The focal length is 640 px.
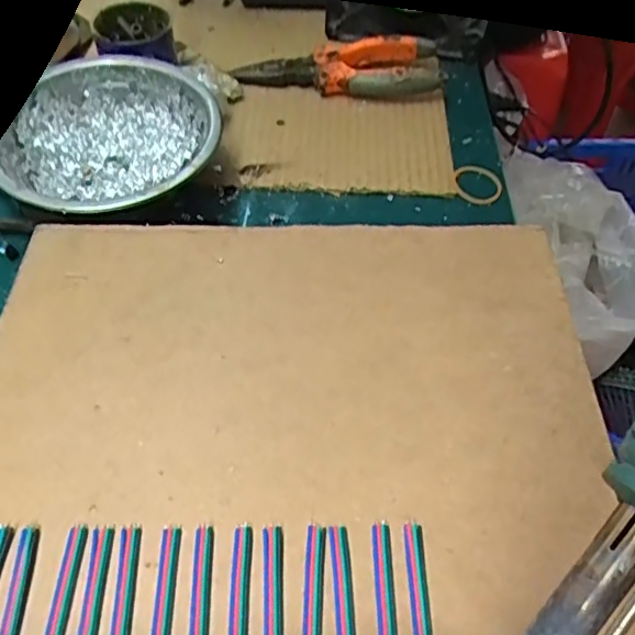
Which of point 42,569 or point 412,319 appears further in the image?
point 412,319

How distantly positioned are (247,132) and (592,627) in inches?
13.61

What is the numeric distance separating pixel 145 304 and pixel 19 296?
5.7 cm

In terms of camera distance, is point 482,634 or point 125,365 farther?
point 125,365

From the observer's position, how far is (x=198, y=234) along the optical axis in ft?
1.030

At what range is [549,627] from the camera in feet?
0.506

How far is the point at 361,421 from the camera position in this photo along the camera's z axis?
0.836 ft

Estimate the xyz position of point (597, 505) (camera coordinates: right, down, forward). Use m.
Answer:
(0.102, 0.069, 0.233)

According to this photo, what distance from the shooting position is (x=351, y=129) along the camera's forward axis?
16.41 inches

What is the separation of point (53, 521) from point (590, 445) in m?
0.204

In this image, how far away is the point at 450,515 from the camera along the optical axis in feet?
0.762

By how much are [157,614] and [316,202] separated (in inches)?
9.62

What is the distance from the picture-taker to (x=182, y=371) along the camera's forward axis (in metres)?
0.268

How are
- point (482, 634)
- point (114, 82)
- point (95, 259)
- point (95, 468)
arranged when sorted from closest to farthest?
point (482, 634) → point (95, 468) → point (95, 259) → point (114, 82)

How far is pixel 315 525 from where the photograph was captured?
0.744 ft

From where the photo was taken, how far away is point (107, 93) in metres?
0.393

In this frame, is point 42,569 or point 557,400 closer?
point 42,569

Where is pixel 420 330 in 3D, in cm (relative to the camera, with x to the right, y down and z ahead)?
(4.5, 0.6, 28.2)

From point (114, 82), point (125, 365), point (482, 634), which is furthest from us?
point (114, 82)

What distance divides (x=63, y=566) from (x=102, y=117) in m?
0.279

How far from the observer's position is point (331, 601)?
21.2 cm

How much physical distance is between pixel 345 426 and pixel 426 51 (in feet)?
1.006

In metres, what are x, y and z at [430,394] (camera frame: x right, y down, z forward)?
(0.047, 0.032, 0.264)
